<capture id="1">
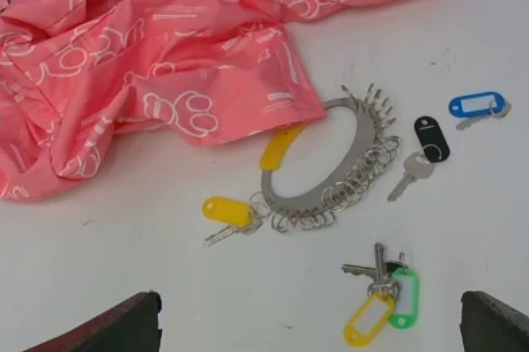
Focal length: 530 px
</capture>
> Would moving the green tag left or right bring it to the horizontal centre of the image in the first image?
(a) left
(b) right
a
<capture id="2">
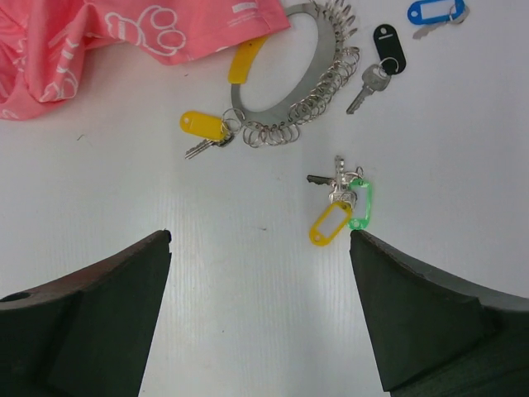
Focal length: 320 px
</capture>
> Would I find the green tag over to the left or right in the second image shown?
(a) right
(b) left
a
